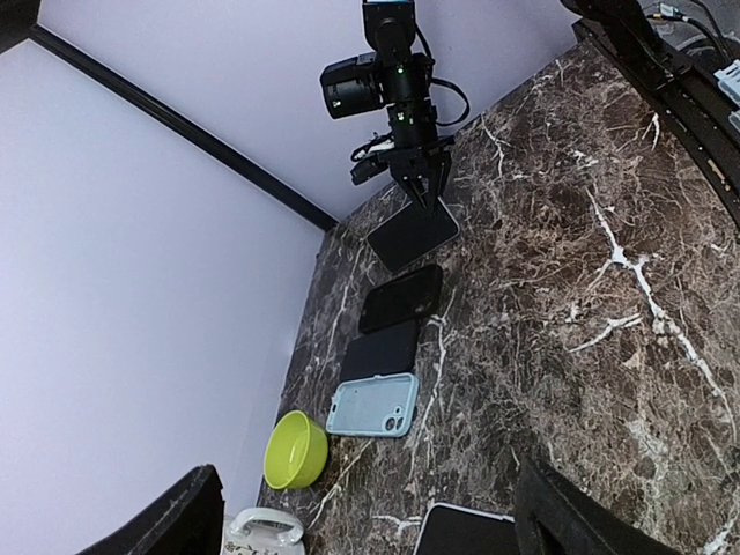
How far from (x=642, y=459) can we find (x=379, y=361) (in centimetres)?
34.5

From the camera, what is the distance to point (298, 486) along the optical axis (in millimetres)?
459

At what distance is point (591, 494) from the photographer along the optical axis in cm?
22.5

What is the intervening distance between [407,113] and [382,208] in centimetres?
32.8

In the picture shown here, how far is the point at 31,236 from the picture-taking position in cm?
52.4

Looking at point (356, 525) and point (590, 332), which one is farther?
point (356, 525)

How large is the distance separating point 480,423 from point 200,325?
0.536m

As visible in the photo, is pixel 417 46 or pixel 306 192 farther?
pixel 306 192

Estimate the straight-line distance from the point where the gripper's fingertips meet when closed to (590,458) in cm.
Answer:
24.1

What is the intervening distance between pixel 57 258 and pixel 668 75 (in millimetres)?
926

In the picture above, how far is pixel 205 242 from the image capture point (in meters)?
0.768

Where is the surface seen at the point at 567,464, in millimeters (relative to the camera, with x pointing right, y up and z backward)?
(159, -143, -255)

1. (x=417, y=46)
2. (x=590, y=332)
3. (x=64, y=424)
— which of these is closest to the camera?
(x=590, y=332)

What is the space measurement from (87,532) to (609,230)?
2.541 ft

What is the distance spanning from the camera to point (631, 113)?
14.08 inches

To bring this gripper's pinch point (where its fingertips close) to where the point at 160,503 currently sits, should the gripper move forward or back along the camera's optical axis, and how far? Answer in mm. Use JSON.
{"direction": "back", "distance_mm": 23}

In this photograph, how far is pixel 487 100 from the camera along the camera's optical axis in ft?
2.286

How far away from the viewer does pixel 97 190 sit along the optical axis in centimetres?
64.3

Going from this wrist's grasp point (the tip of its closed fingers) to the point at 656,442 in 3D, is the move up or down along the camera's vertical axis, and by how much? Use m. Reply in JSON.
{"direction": "down", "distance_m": 0.060}

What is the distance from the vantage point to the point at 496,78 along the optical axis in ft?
2.150

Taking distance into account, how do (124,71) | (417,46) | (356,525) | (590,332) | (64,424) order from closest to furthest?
(590,332) < (356,525) < (64,424) < (417,46) < (124,71)

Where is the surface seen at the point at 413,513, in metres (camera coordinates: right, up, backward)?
(0.052, -0.232, -0.342)

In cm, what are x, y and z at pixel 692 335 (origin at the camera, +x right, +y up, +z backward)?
(24.5, -4.2, -22.0)

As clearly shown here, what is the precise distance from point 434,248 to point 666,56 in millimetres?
412

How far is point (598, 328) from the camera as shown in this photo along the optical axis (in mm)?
293

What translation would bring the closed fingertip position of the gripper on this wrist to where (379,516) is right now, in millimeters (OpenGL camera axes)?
(18, -198, -278)

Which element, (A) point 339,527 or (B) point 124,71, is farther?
(B) point 124,71
